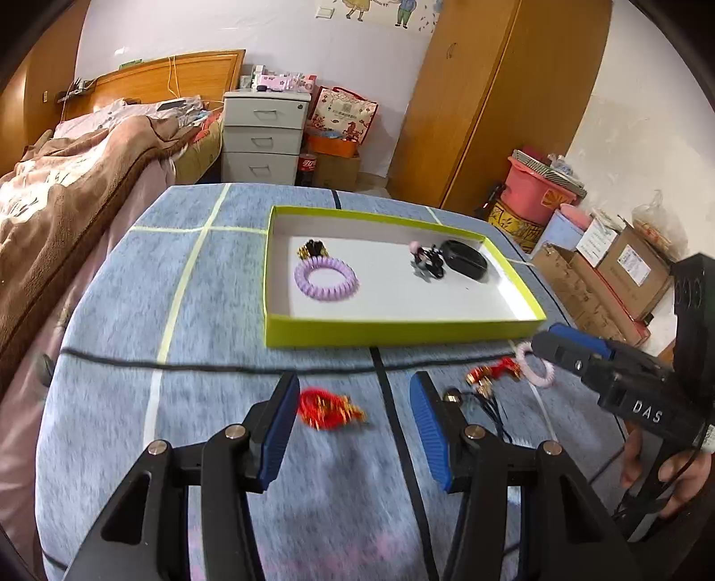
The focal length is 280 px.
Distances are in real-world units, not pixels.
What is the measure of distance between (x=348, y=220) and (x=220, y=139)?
1.149 meters

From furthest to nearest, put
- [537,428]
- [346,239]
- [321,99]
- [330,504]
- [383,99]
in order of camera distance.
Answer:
1. [383,99]
2. [321,99]
3. [346,239]
4. [537,428]
5. [330,504]

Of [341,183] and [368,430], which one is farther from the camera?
[341,183]

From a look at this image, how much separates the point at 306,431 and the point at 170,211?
297mm

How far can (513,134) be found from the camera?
81.5cm

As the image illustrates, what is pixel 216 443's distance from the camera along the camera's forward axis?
6.7cm

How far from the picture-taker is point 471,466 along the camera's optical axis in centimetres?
6.4

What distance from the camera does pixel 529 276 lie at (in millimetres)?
364

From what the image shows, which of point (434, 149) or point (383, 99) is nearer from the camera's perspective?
point (434, 149)

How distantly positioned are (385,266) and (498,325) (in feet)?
0.416

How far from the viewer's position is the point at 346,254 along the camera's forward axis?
27.9cm

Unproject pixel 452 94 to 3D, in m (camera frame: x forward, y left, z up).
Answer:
(0.897, -0.446, 0.951)

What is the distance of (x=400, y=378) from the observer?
192mm

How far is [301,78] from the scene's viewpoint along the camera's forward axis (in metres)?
1.085

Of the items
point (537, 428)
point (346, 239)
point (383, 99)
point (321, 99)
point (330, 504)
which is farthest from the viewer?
point (383, 99)

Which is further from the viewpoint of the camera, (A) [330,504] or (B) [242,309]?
(B) [242,309]

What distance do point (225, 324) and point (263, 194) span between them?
22.2 cm

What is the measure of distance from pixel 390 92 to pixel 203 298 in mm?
1760

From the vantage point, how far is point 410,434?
164 millimetres

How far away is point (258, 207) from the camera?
0.309 m

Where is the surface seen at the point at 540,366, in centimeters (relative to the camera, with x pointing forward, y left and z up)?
(23.7, -19.8, -6.2)

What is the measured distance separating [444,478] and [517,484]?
25 mm

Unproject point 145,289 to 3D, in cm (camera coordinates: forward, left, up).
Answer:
(18.5, 17.6, 1.5)
